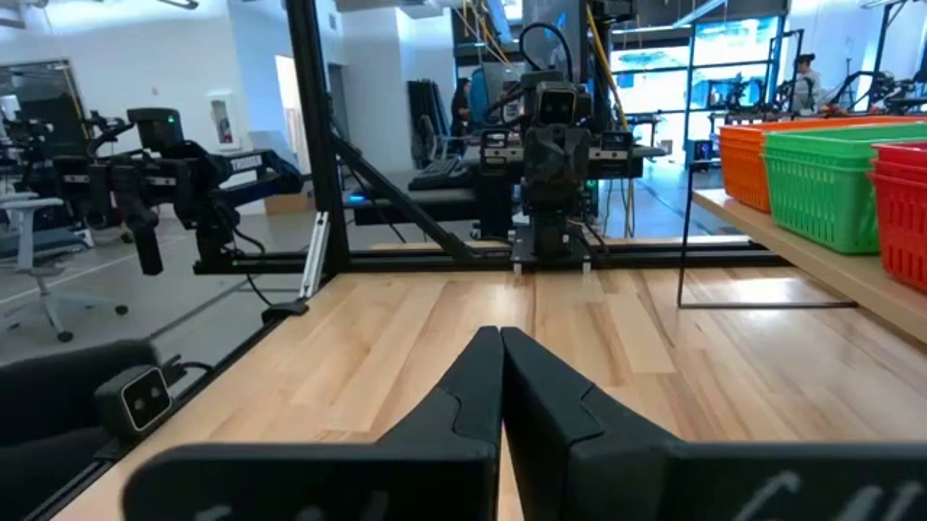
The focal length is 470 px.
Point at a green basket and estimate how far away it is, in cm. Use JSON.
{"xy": [819, 159], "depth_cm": 29.9}
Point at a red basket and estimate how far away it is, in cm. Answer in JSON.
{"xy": [900, 193], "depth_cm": 23.7}
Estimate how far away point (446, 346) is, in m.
0.521
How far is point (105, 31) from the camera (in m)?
4.201
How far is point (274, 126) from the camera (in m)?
4.710
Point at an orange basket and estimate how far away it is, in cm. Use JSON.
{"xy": [742, 138], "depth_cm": 42.4}
